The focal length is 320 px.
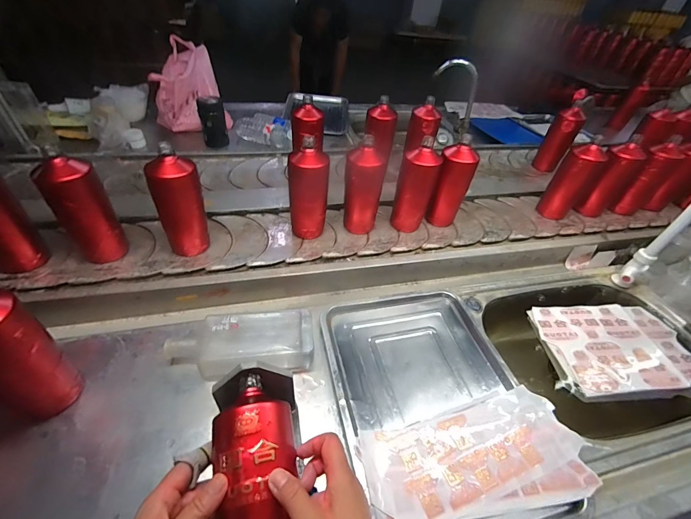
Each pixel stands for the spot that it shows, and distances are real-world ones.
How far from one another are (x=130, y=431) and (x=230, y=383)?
0.180 metres

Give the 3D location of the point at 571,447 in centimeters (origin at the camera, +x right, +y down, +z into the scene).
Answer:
(30.2, 25.1, 42.4)

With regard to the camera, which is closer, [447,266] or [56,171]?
[56,171]

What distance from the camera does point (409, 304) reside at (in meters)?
0.623

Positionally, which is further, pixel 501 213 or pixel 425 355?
pixel 501 213

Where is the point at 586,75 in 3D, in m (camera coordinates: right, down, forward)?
(1.585, -1.210, 2.086)

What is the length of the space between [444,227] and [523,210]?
0.264 m

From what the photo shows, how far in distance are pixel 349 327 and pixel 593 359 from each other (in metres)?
0.453

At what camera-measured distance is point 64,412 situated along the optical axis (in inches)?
16.97

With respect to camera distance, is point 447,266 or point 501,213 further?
point 501,213

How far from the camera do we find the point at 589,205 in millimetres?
869

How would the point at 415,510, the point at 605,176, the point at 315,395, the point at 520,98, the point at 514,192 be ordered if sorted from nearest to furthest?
the point at 415,510, the point at 315,395, the point at 605,176, the point at 514,192, the point at 520,98

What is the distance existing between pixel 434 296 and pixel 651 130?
1.065 meters

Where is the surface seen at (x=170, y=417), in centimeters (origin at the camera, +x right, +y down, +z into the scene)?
(-24.4, 22.0, 44.2)

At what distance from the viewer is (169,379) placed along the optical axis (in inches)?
18.76

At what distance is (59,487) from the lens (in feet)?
1.231

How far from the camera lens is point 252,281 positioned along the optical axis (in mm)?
597

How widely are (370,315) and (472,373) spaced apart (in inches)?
7.77

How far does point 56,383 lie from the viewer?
418 mm

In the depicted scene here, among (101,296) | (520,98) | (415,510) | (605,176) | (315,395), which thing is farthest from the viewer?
(520,98)

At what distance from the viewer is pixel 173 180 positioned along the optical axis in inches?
20.90

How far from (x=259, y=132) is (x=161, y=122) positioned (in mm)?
353

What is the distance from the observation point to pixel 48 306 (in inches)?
20.05
